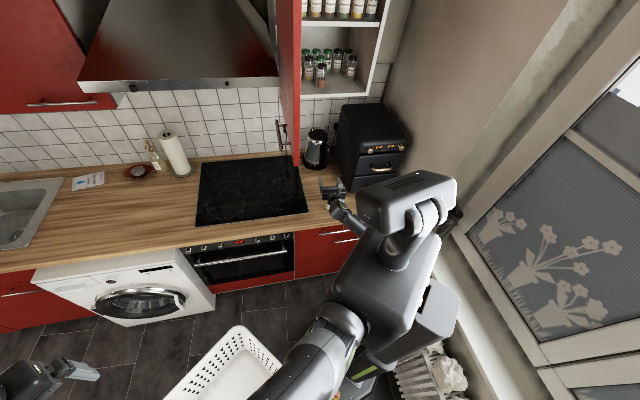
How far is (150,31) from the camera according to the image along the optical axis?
0.750 m

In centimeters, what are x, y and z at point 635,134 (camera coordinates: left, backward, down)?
(-77.8, -62.5, -16.2)

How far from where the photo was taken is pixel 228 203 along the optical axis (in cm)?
140.5

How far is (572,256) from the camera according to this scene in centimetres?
78.9

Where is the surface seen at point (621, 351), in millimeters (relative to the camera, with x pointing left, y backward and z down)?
(-814, -684, 409)

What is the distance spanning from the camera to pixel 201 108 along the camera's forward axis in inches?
53.50

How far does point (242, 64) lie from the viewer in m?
0.806

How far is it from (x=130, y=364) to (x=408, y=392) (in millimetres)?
1758

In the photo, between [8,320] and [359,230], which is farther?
[8,320]

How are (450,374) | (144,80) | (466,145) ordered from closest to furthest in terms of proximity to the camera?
(144,80) → (466,145) → (450,374)

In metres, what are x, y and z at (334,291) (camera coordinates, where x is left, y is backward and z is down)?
(-0.033, -0.574, 0.207)

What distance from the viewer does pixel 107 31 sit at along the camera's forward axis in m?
0.728

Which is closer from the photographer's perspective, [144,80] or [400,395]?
[144,80]

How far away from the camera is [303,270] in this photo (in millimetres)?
1848

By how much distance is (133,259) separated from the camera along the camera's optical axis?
1.229 m

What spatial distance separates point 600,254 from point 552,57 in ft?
1.895

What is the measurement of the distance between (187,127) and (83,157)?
2.010 ft

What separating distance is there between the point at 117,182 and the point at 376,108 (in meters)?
1.533

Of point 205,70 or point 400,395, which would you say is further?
point 400,395

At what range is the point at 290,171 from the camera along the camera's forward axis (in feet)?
5.247

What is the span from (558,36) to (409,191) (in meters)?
0.677

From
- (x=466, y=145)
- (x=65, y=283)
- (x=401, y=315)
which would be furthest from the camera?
(x=65, y=283)

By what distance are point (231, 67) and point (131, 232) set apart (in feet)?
3.228
